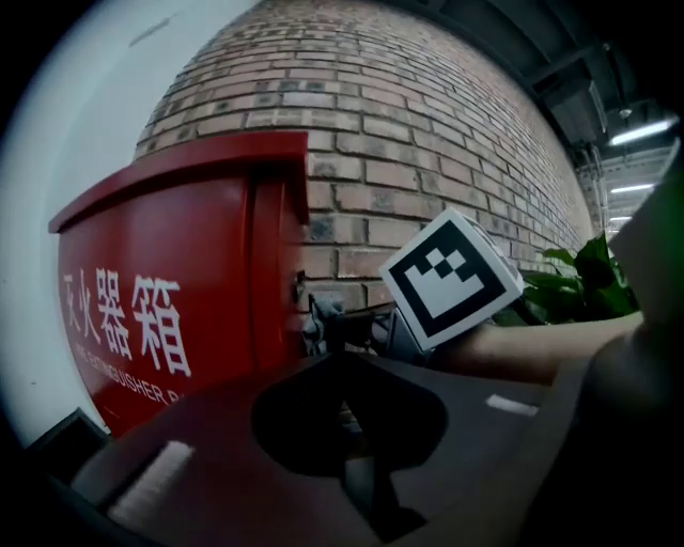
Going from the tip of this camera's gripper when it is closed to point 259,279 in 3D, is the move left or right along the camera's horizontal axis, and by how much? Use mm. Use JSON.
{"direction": "left", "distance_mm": 49}

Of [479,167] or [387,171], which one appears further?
[479,167]

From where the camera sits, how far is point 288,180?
81 mm

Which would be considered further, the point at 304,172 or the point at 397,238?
the point at 397,238

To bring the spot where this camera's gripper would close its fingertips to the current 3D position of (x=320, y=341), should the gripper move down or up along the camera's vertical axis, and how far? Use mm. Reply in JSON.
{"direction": "down", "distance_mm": 32}

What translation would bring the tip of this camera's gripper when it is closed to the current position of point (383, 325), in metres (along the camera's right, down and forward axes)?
(0.025, -0.010, 0.017)

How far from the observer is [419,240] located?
0.095 metres

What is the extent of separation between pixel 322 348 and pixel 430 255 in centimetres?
16.6

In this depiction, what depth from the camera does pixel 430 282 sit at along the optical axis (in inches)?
3.46

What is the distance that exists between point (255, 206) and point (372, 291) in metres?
0.250

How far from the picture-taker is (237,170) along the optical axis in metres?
0.064

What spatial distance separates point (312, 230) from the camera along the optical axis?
0.266 metres

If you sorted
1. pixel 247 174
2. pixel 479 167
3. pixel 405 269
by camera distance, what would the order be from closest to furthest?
1. pixel 247 174
2. pixel 405 269
3. pixel 479 167

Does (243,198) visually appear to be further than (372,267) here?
No

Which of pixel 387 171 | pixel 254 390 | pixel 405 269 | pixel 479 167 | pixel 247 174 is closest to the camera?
pixel 254 390

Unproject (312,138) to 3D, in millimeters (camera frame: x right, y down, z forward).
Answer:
(-58, -258, 254)

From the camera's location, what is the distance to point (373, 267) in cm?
28.9

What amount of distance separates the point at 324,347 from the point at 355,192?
259 mm

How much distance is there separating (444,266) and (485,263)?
0.023 meters

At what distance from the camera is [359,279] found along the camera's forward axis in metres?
0.286

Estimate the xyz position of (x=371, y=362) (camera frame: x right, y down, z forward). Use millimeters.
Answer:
(16, 49, 80)

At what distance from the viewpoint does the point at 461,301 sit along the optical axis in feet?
0.245

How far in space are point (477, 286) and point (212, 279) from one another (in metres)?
0.135

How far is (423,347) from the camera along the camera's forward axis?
0.086 metres

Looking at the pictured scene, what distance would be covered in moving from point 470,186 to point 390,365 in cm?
48.2

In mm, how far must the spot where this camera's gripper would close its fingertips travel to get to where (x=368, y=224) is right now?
226

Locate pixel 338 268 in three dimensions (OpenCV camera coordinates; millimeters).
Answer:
(-8, -7, 278)
